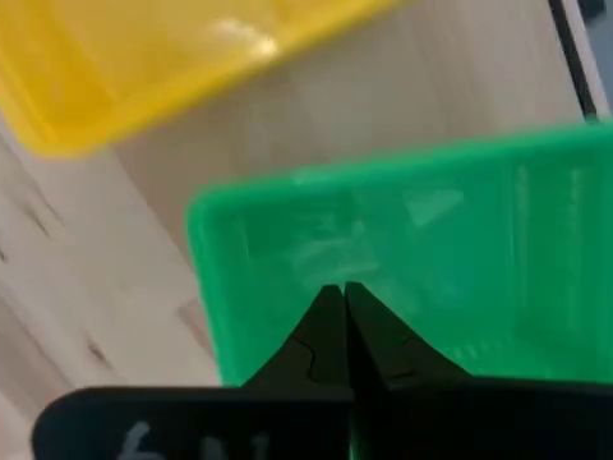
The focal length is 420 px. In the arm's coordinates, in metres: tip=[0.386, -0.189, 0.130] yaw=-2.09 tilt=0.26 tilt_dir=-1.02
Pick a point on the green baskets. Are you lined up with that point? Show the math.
Green baskets: pixel (431, 256)
Going straight down, the gripper lands at: (291, 241)
Error right in the image ≈ 0.073 m
Error up in the image ≈ -0.008 m
Image right, in the arm's axes = (cos(yaw), sin(yaw)) = (cos(-2.09), sin(-2.09)) = (-0.496, -0.868)
Image up, in the arm's axes = (-sin(yaw), cos(yaw)) = (0.868, -0.496)
Move = error right × image right + error up × image up = 0.073 × (-0.496, -0.868) + (-0.008) × (0.868, -0.496) = (-0.043, -0.059) m
Goal = tip + move = (0.386, -0.189) + (-0.043, -0.059) = (0.343, -0.248) m
Distance to move = √((-0.043)² + (-0.059)²) = 0.073 m
Lined up (within 0.02 m)? 0.073 ≥ 0.02, so no
